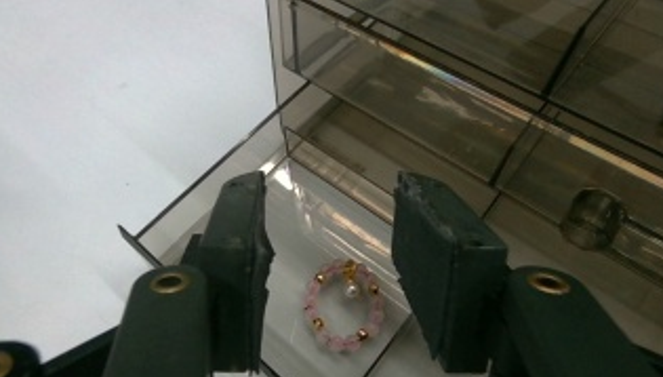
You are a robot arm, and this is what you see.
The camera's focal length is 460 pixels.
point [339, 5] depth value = 4.9in
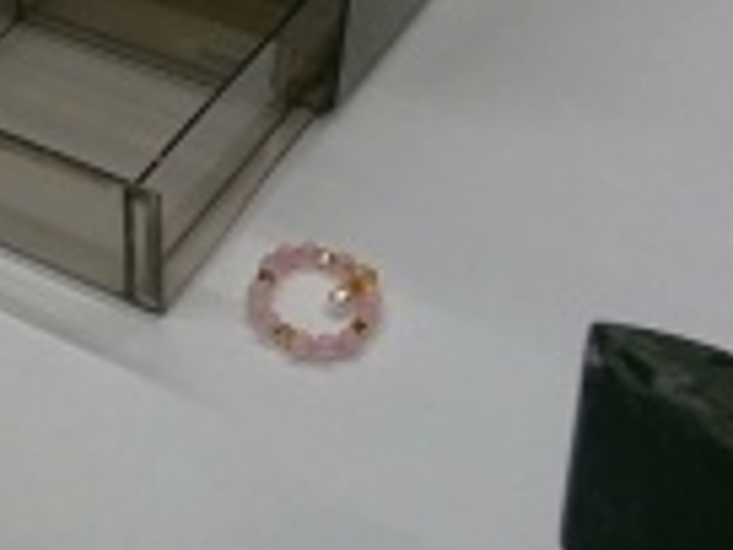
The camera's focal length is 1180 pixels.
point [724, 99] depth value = 11.4in
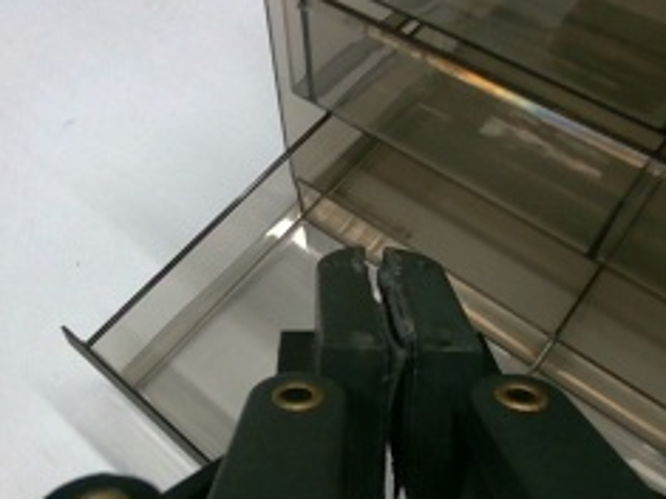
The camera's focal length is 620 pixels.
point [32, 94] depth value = 8.3in
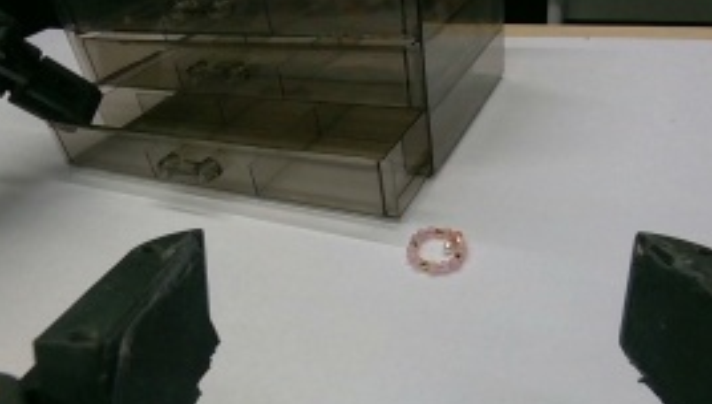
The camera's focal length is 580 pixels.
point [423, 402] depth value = 7.1in
